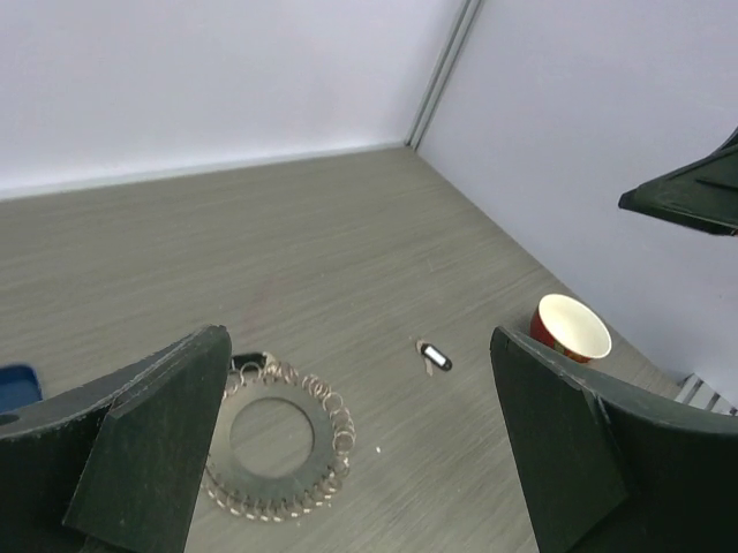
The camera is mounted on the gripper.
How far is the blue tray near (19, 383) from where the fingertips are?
43.0 centimeters
